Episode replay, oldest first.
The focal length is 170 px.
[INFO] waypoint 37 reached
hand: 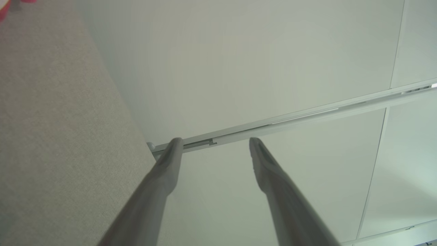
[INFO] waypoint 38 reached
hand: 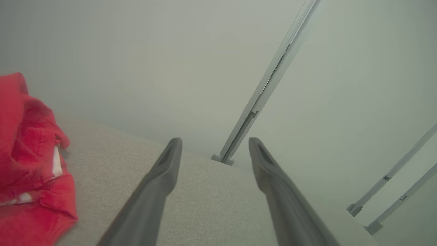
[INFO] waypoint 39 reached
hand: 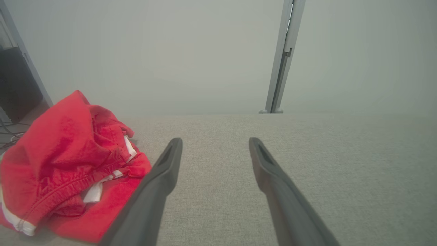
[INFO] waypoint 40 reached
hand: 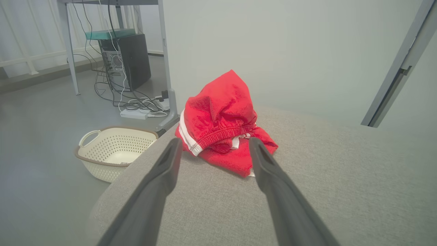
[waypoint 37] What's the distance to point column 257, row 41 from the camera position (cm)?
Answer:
55.9 centimeters.
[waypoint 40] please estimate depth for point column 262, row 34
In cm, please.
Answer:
67.9 centimeters.
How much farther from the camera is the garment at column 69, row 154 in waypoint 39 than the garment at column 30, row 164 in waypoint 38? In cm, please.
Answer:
3.2 centimeters.
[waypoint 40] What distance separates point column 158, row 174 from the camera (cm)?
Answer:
7.8 centimeters.
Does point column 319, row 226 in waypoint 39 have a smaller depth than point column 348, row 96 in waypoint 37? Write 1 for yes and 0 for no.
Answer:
1
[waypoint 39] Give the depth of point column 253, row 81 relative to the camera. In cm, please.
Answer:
70.5 centimeters.
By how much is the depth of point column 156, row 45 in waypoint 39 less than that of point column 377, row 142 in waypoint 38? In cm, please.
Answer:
26.5 centimeters.
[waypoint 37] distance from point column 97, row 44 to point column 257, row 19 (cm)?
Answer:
52.3 centimeters.
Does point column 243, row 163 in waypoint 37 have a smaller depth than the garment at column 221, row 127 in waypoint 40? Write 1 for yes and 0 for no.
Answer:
0
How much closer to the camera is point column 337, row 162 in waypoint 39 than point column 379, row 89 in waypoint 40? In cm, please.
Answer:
32.3 centimeters.
